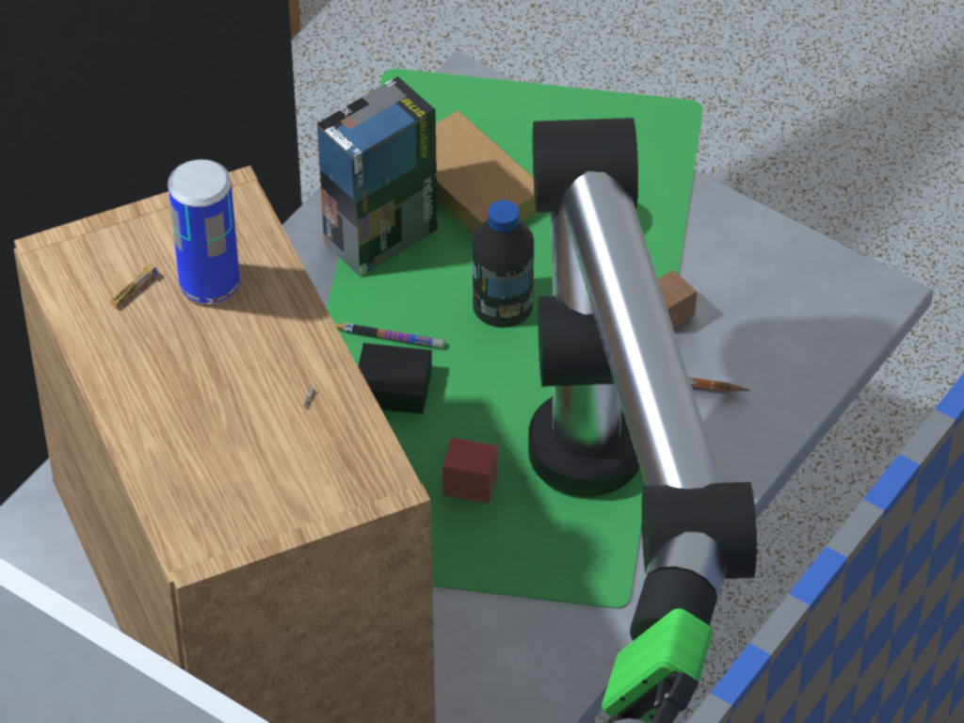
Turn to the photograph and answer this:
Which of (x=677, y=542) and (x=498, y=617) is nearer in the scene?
(x=677, y=542)

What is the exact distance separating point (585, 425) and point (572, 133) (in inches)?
11.16

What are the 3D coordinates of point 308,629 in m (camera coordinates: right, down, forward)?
(-0.147, 0.226, 2.735)

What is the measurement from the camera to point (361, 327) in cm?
321.7

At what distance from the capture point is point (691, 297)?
3210mm

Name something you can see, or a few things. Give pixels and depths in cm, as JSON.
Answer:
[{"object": "bolt", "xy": [136, 283], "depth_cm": 281.1}]

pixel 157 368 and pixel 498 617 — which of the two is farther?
pixel 498 617

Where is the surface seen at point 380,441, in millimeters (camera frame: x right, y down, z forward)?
(-85, 67, 2711)

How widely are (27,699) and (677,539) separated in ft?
1.867

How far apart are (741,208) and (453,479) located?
0.477 meters

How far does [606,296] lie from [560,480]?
0.259 m

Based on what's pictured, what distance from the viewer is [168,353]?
9.098ft

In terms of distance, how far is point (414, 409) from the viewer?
3.153m

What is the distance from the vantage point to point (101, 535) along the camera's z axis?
291.1 centimetres

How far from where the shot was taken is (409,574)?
8.987 feet

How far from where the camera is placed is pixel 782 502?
13.414 ft

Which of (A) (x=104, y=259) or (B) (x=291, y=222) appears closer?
(A) (x=104, y=259)

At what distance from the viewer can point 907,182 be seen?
443.9cm
